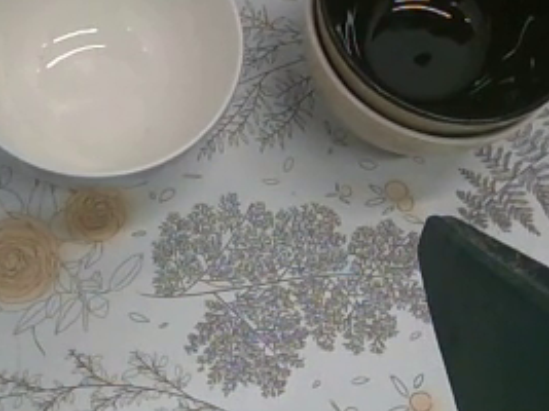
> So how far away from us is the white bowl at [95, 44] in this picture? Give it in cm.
approx. 35.9 cm
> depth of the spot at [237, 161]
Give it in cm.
approx. 37.9 cm
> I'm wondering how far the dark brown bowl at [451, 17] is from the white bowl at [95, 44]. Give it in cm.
approx. 16.4 cm
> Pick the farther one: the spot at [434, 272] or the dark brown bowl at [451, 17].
the dark brown bowl at [451, 17]
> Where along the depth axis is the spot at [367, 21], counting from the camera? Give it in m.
approx. 0.366 m
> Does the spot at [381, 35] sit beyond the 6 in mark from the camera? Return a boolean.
true
